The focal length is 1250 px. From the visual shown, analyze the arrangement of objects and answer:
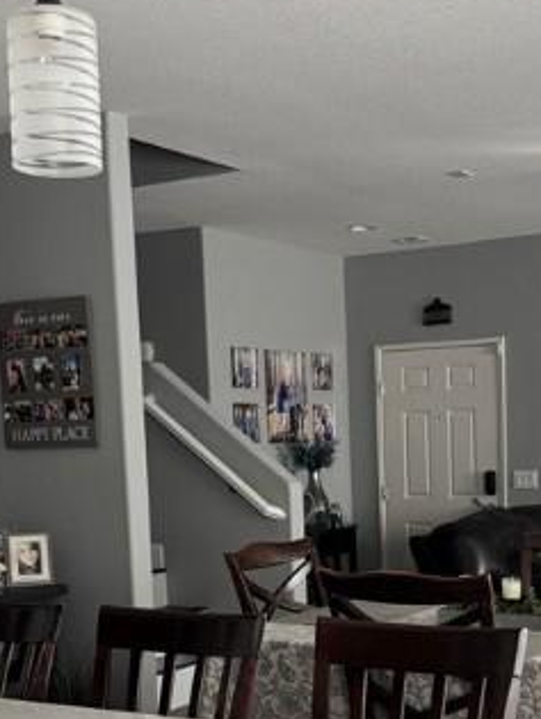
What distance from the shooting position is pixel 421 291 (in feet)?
29.3

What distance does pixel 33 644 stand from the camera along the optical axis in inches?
102

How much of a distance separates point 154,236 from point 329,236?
113cm

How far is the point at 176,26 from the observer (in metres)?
4.01

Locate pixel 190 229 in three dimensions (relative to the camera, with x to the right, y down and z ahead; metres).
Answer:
(-0.47, -0.77, 7.86)

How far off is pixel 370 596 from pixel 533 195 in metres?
4.37

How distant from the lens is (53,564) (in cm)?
523

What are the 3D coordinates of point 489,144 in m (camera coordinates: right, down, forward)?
(0.98, -0.94, 5.69)

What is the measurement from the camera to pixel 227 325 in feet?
26.2

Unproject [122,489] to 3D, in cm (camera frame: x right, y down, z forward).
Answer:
(-59, 52, 504)

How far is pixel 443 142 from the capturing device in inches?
222

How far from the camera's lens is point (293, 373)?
28.4 feet

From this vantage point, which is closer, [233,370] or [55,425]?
[55,425]

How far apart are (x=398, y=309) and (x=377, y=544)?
1728 millimetres

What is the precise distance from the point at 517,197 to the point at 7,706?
5.30m

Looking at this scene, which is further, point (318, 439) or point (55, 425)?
point (318, 439)

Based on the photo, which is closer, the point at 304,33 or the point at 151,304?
the point at 304,33

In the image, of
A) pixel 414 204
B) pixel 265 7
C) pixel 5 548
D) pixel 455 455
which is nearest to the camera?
pixel 265 7

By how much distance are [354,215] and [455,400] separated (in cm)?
181

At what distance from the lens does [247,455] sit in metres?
6.39

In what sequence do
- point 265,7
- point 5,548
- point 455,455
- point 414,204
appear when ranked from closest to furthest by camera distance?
1. point 265,7
2. point 5,548
3. point 414,204
4. point 455,455

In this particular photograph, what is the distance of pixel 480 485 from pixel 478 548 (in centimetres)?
124

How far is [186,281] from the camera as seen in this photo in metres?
7.88
